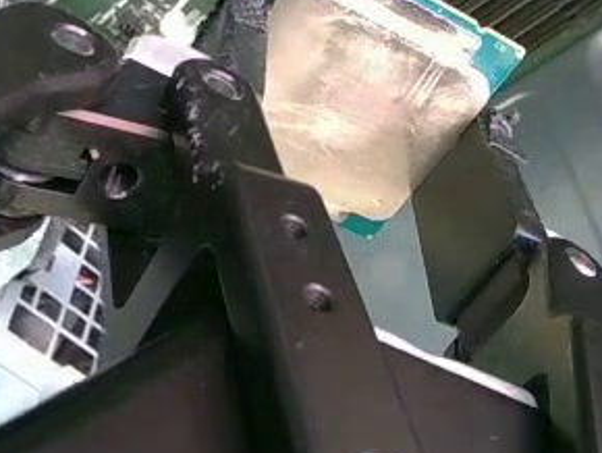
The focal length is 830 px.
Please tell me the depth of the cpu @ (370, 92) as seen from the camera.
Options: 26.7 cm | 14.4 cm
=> 14.4 cm
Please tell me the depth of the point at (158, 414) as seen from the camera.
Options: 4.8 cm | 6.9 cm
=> 6.9 cm
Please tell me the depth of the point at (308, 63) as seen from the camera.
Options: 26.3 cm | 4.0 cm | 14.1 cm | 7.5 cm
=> 14.1 cm
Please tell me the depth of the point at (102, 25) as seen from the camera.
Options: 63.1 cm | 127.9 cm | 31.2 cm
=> 31.2 cm
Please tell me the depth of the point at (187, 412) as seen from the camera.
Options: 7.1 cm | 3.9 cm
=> 7.1 cm
